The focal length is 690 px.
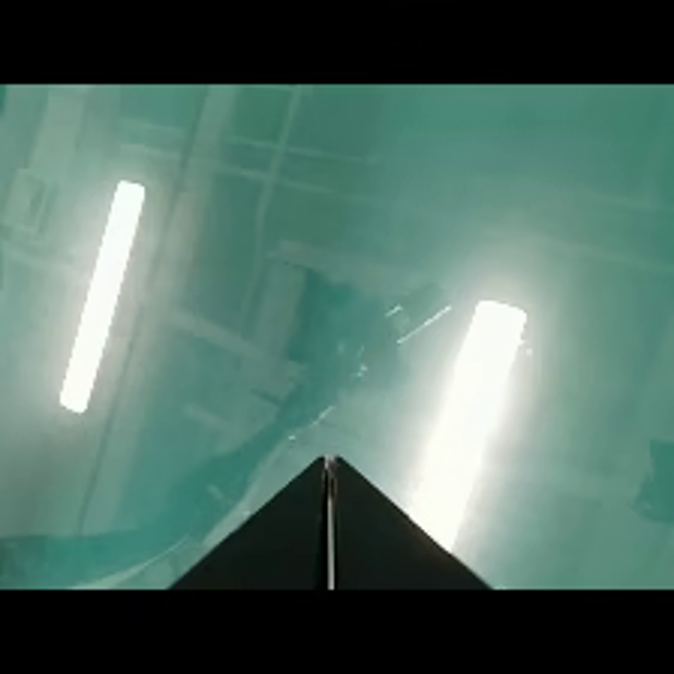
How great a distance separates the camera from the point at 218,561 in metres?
0.11

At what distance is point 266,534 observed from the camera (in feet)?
0.40

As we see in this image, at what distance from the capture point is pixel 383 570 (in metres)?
0.12

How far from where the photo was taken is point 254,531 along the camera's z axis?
0.12 m

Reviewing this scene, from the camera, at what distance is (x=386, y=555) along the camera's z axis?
0.12 metres

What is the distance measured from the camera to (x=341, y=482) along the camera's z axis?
15.2 centimetres

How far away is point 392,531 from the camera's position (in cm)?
12.6
